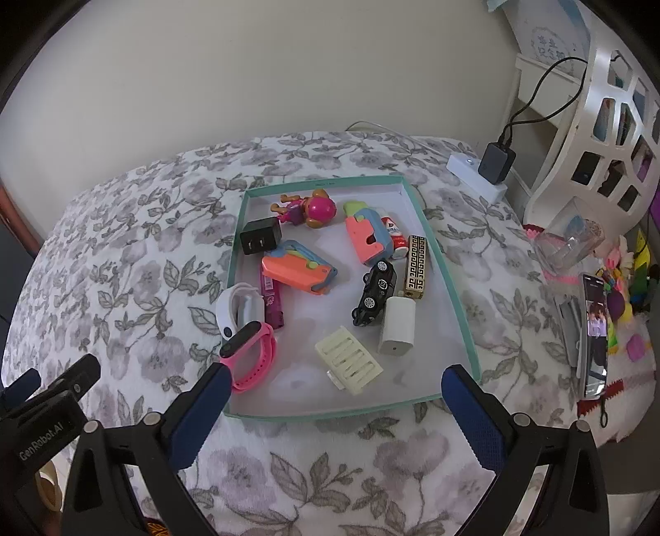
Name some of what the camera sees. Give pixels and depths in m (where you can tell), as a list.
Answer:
- white adapter [398,325]: 0.206 m
- white band [230,305]
- teal-rimmed tray [449,288]: 0.246 m
- black toy car [375,293]: 0.233 m
- black charger [490,164]: 0.317 m
- phone [594,333]

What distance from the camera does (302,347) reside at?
0.24 m

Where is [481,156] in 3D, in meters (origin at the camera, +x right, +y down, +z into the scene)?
(0.382, -0.350, 0.513)

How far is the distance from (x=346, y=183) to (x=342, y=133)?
0.725 feet

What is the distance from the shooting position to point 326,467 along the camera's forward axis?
0.601 ft

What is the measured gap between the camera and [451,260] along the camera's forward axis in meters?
0.29

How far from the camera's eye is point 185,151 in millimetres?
500

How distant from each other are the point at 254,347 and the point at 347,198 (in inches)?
9.34

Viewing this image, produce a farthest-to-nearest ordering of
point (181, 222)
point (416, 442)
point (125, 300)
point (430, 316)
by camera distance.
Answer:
point (181, 222) → point (125, 300) → point (430, 316) → point (416, 442)

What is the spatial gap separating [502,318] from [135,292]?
0.48 m

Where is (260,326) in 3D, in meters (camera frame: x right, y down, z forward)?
(-0.062, 0.030, 0.207)

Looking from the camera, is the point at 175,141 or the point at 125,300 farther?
the point at 175,141

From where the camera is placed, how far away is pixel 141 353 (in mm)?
237

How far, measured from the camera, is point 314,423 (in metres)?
0.20

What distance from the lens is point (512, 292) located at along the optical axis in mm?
267

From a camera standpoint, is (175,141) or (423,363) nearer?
(423,363)

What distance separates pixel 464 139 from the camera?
19.12 inches

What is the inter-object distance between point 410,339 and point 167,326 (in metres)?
0.27
